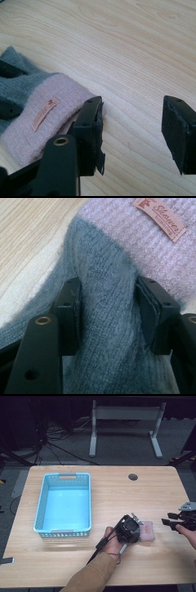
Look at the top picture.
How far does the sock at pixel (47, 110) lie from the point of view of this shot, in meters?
0.165
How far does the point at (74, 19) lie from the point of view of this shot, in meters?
0.273
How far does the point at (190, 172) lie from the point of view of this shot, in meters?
0.071
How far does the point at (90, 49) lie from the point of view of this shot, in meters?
0.239
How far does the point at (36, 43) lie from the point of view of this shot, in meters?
0.254
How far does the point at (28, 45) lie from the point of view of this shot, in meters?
0.254
